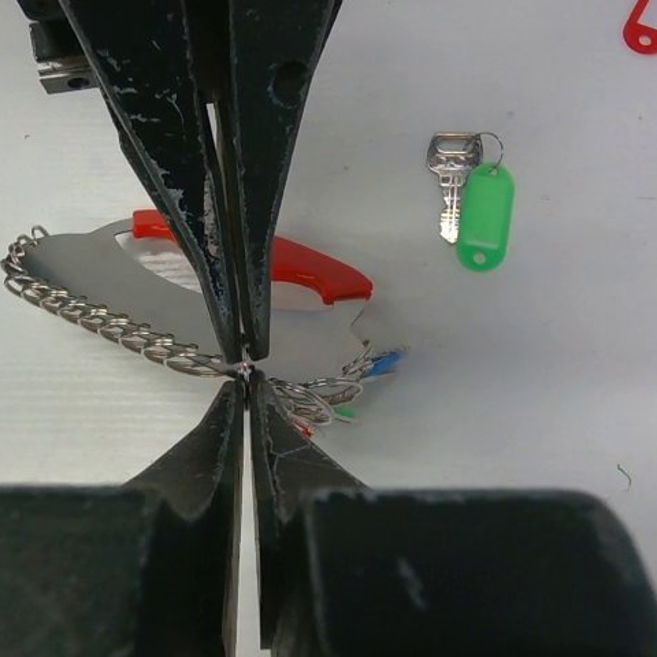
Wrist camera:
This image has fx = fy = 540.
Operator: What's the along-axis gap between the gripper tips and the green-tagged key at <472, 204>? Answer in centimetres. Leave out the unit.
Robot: 11.0
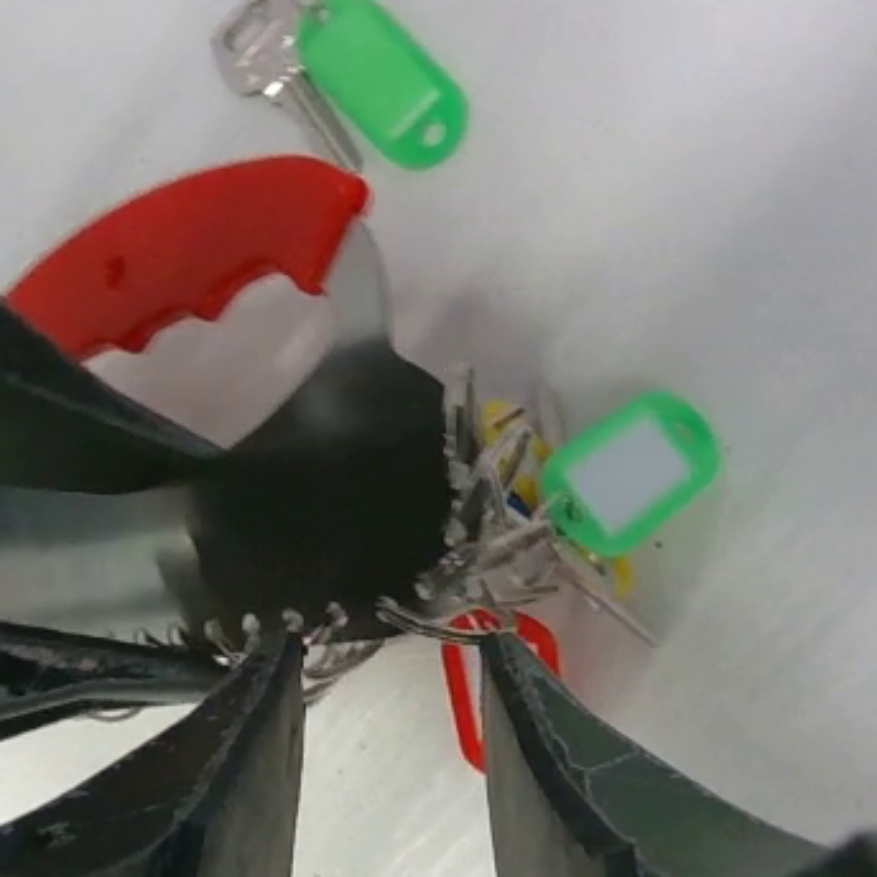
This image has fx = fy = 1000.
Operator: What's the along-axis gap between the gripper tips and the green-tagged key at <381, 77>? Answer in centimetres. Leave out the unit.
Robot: 13.7
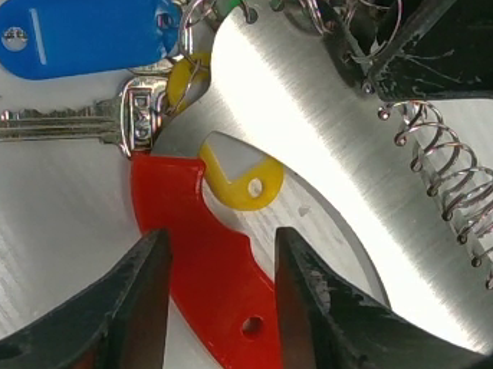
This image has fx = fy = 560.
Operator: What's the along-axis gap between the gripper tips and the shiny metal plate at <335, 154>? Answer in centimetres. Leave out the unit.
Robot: 2.6
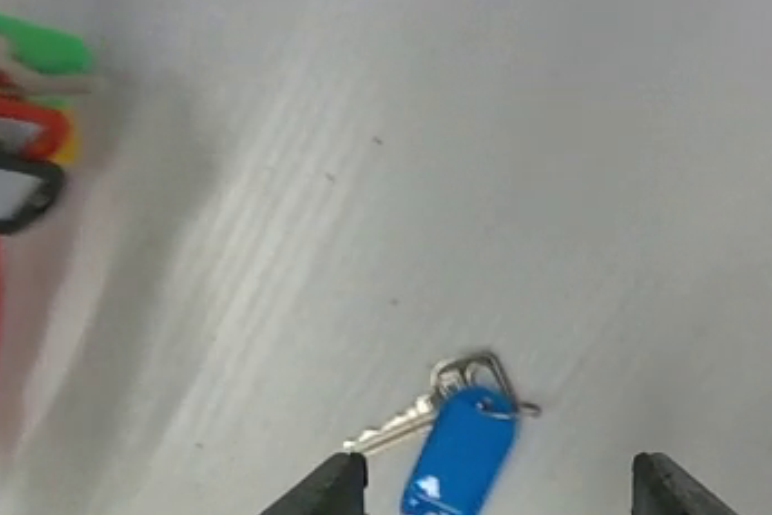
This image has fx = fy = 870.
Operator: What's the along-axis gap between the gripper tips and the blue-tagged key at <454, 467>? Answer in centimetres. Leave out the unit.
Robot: 5.1
